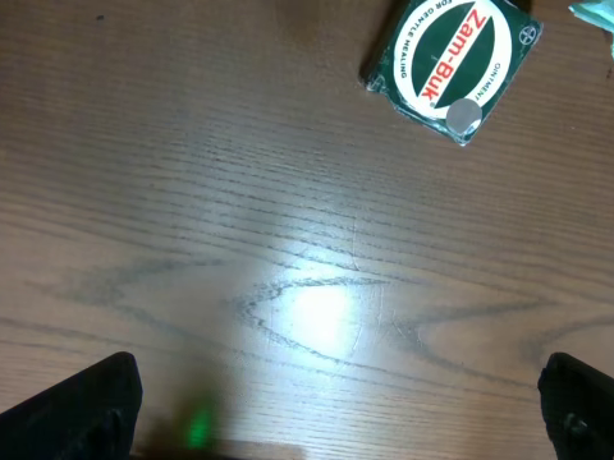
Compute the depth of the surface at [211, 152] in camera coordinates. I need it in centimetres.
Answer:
about 23.7 cm
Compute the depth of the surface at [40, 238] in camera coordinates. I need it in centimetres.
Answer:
about 26.4 cm
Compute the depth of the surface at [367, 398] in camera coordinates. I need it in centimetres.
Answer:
about 31.5 cm
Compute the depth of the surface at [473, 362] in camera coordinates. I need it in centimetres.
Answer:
about 29.6 cm
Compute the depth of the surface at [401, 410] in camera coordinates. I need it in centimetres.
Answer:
about 31.9 cm
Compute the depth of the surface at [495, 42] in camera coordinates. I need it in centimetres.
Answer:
about 18.1 cm
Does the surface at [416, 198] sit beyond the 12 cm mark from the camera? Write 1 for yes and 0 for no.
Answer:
1
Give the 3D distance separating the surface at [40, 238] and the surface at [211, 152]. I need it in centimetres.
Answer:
about 12.3 cm
